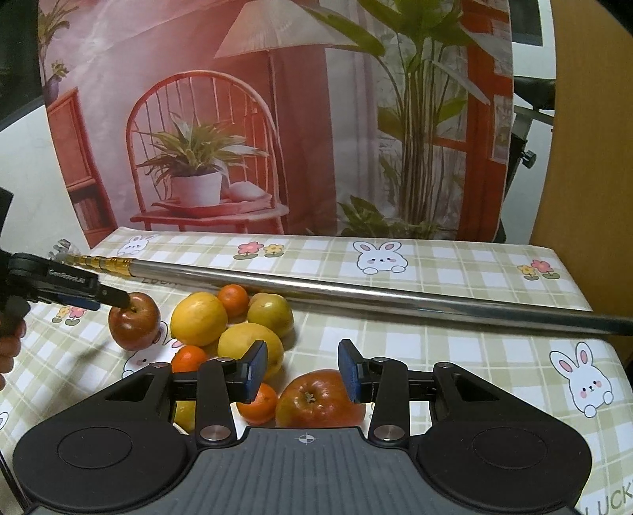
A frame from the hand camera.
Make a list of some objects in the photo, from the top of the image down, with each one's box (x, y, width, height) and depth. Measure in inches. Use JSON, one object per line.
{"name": "metal pole", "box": [127, 260, 506, 76], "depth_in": 13.1}
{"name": "yellow fruit", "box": [170, 292, 58, 55], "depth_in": 11.2}
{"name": "red apple", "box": [108, 292, 53, 59], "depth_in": 10.7}
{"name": "yellow fruit", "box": [247, 294, 47, 44], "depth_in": 11.3}
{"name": "yellow fruit", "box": [217, 322, 67, 58], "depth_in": 9.8}
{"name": "red apple", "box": [275, 369, 91, 59], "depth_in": 7.5}

